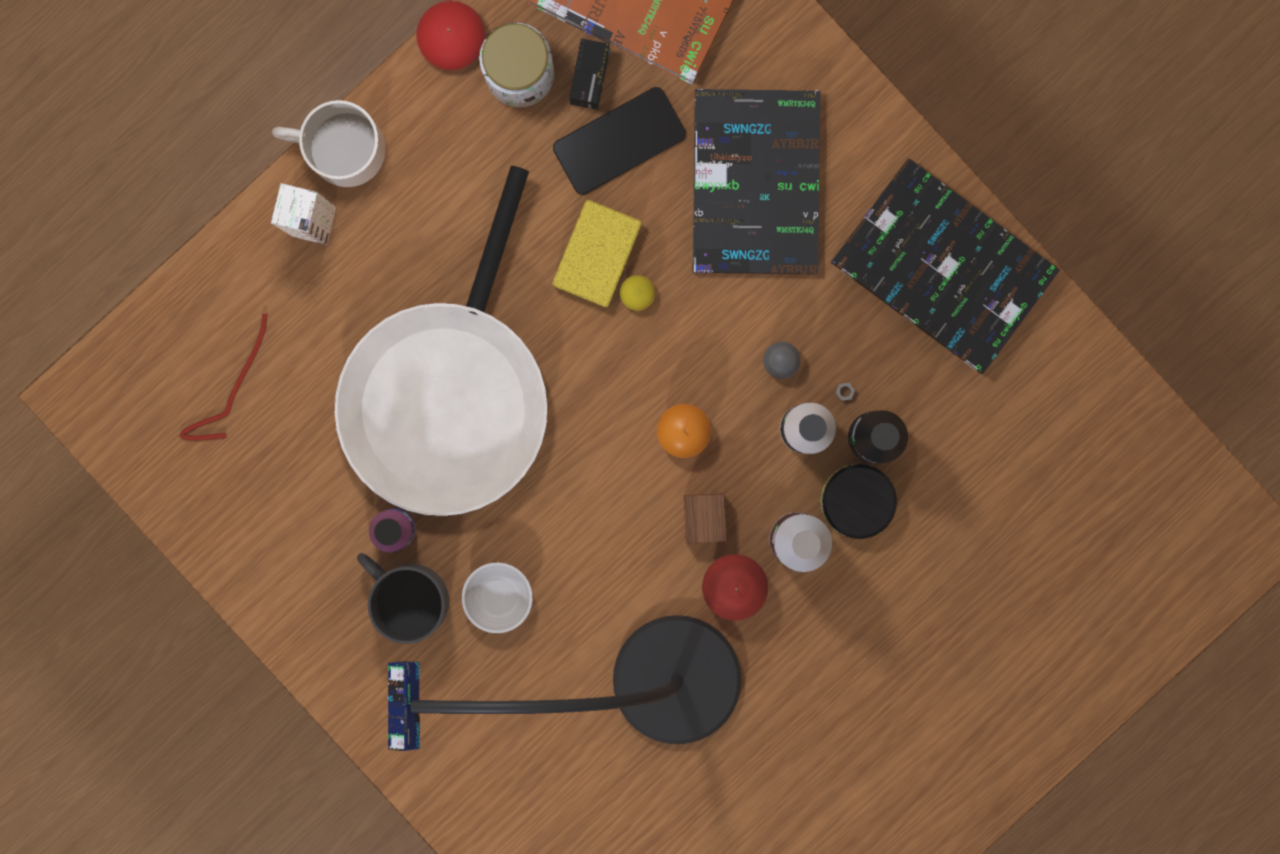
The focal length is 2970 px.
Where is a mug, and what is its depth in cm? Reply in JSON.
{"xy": [405, 601], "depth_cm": 339.2}
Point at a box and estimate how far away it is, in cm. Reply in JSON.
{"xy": [303, 214], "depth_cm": 319.3}
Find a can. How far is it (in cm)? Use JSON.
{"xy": [858, 501], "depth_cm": 336.3}
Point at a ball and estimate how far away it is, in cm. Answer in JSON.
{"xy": [637, 292], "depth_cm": 335.8}
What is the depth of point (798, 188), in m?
3.381
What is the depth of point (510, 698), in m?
3.395
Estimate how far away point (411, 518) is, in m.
3.375
